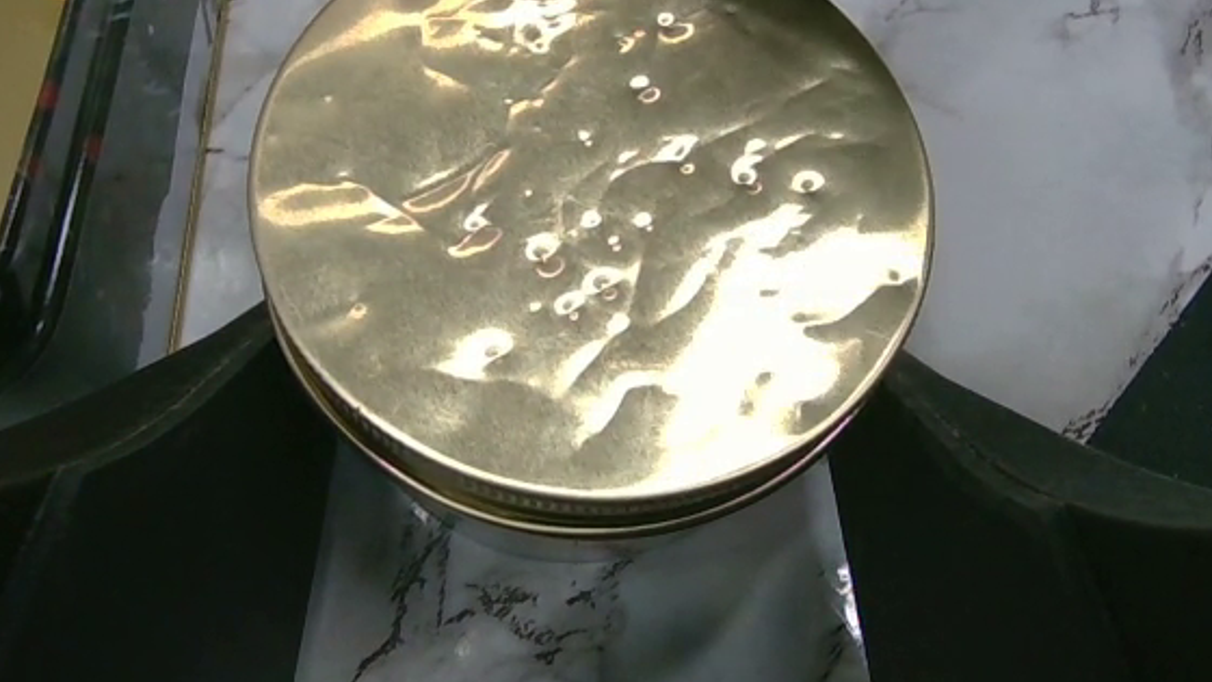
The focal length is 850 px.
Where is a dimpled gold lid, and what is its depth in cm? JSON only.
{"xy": [591, 204], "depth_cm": 10.0}
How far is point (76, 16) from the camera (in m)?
0.116
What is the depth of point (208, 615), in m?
0.086
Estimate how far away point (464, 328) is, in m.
0.092
